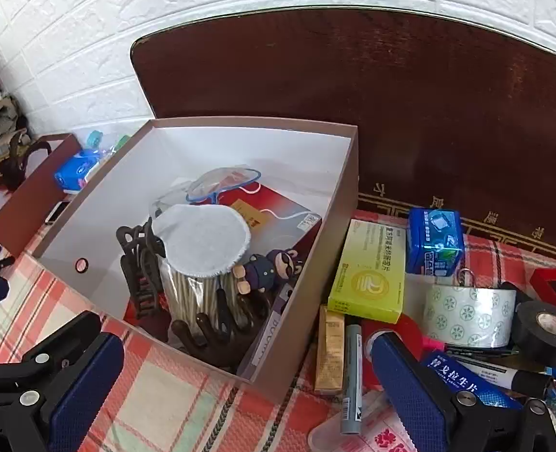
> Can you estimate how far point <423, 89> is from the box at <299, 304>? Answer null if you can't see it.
About 0.224 m
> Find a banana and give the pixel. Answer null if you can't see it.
null
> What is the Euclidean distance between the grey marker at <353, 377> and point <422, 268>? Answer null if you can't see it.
About 0.139 m
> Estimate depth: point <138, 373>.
About 0.275 m
